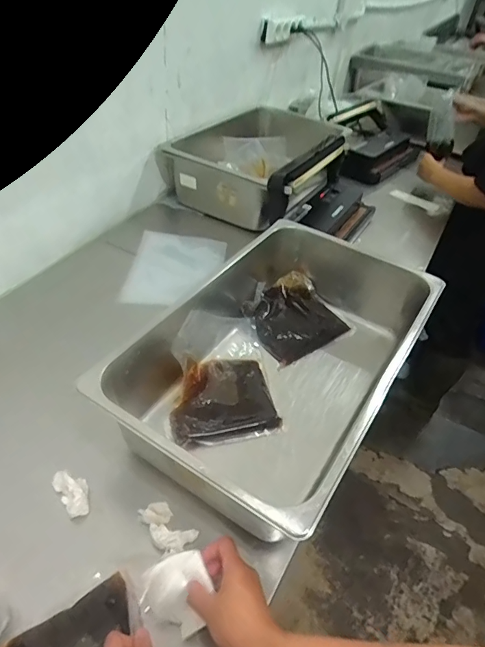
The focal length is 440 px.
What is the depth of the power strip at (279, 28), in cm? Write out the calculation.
Edge pixels: (260, 25), (303, 23)
Physical size ≈ 14.0 cm
Size in pixels = √((303 − 260)² + (25 − 23)²) = 43 px
Depth = focal length × physical size / size in pixels = 440 × 14.0 / 43 = 143.3 cm
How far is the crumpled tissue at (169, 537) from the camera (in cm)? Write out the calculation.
Edge pixels: (140, 509), (183, 549)
Physical size ≈ 7.6 cm
Size in pixels = √((183 − 140)² + (549 − 509)²) = 59 px
Depth = focal length × physical size / size in pixels = 440 × 7.6 / 59 = 56.7 cm
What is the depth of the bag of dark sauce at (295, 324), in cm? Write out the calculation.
Edge pixels: (259, 282), (304, 356)
Physical size ≈ 16.7 cm
Size in pixels = √((304 − 259)² + (356 − 282)²) = 87 px
Depth = focal length × physical size / size in pixels = 440 × 16.7 / 87 = 84.5 cm
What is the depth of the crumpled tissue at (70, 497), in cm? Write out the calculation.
Edge pixels: (61, 470), (86, 515)
Physical size ≈ 6.8 cm
Size in pixels = √((86 − 61)² + (515 − 470)²) = 51 px
Depth = focal length × physical size / size in pixels = 440 × 6.8 / 51 = 58.7 cm
